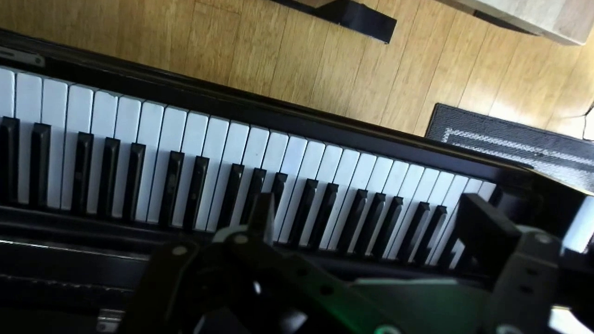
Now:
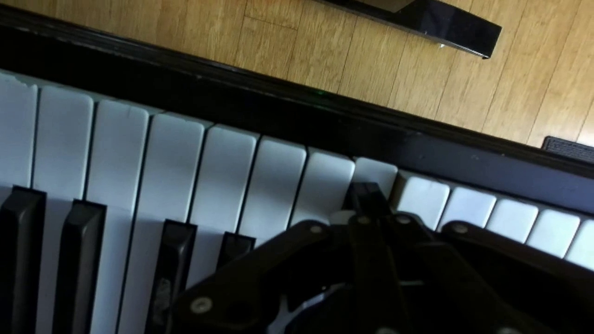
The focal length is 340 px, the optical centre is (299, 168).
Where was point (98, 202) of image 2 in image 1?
[142, 143]
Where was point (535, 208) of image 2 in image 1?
[324, 144]
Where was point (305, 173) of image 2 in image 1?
[228, 131]
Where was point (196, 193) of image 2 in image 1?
[183, 140]
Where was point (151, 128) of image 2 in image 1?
[164, 113]
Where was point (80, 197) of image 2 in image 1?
[134, 142]
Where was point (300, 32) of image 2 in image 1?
[243, 16]
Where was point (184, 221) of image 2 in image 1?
[178, 151]
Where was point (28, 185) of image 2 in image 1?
[112, 137]
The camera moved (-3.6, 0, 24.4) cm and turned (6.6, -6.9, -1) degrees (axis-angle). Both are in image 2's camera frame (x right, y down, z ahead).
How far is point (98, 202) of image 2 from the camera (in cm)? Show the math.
In image 1: (142, 143)
Lens distortion: small
Without the rotation = (142, 143) rotated by (-6.6, 6.9, 1) degrees = (190, 180)
Shift in x = 190 − 98 = 92 px
Pixels from centre = 190 − 299 = -109 px
Depth = (focal length × move right − pixels from centre × move ahead) / shift = (340 × (-3.6) − (-109) × 24.4) / 92 = (-1224 − (-2659.6)) / 92 = 1435.6 / 92 = 15.6 cm
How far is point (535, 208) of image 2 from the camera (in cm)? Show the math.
In image 1: (324, 144)
Lens distortion: small
Without the rotation = (324, 144) rotated by (-6.6, 6.9, 1) degrees = (366, 184)
Shift in x = 366 − 535 = -169 px
Pixels from centre = 366 − 299 = 67 px
Depth = (focal length × move right − pixels from centre × move ahead) / shift = (340 × (-3.6) − 67 × 24.4) / (-169) = (-1224 − 1634.8) / (-169) = -2858.8 / (-169) = 16.9 cm
